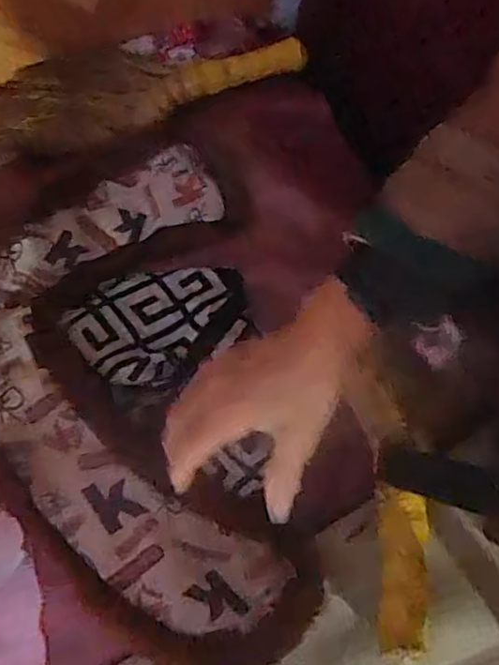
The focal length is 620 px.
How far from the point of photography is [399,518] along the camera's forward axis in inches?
19.54

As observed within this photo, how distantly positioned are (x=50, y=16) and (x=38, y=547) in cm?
49.6

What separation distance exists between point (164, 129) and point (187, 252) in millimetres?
139

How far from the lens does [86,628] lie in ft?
1.580

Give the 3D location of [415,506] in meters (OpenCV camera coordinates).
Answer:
(0.123, 0.128, 0.490)

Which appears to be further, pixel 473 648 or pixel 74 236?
pixel 74 236

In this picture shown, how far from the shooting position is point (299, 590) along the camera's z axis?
0.472 metres

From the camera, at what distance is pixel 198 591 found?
458mm

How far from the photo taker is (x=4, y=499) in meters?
0.480

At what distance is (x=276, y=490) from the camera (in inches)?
15.50

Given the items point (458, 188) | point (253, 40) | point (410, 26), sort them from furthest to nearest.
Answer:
point (410, 26), point (253, 40), point (458, 188)

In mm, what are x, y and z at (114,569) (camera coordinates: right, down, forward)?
(-98, 169, 463)

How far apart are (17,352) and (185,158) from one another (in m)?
0.242

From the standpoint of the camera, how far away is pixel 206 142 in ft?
2.031

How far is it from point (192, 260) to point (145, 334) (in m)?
0.087

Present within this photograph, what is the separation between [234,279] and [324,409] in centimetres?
23.6

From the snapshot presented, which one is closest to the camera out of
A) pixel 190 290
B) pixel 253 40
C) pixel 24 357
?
pixel 24 357

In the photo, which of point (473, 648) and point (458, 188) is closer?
point (458, 188)

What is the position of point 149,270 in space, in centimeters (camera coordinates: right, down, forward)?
(-9.5, -5.9, 57.8)

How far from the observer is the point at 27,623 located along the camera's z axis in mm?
480

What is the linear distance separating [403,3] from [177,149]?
39.8 cm

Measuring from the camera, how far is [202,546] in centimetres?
47.4

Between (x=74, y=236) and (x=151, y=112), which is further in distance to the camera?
(x=151, y=112)
